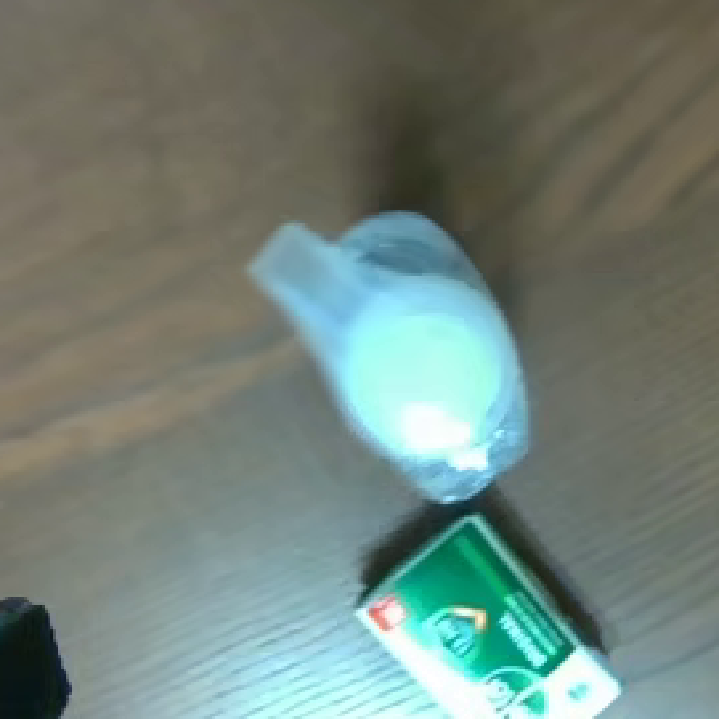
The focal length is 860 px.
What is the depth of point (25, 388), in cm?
32.7
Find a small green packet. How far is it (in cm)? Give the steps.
Location: (460, 616)
Edge pixels: (433, 694), (547, 599)
Size in pixels = sqrt((547 - 433)^2 + (694 - 599)^2) = 148 px
Actual size: about 5.3 cm
Distance from the camera = focal length * actual size / size in pixels = 860 * 5.3 / 148 = 30.8 cm
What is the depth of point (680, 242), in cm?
33.1
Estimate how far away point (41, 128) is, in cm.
32.3
